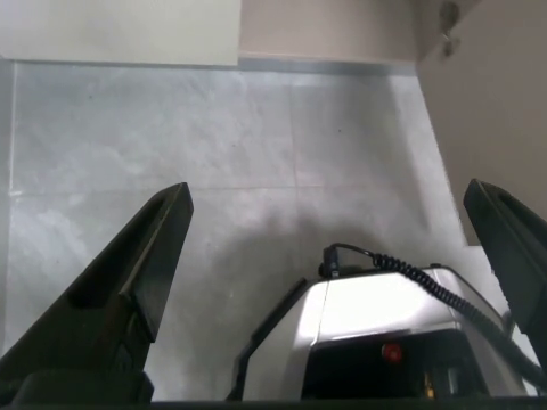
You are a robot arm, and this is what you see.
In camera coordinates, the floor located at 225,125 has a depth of 73 centimetres.
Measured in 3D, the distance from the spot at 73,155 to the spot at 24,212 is 13 centimetres.
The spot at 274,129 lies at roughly 74 centimetres from the camera.
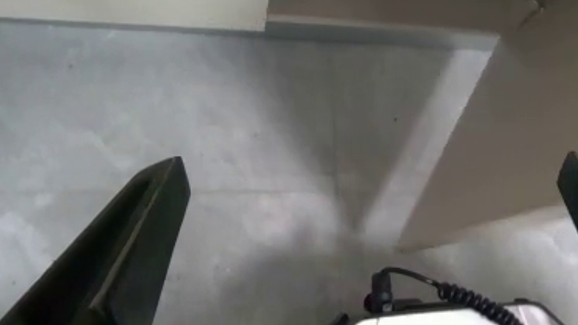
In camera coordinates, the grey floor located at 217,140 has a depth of 75 centimetres.
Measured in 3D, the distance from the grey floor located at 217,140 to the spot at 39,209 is 26 centimetres.
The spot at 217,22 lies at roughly 60 centimetres from the camera.
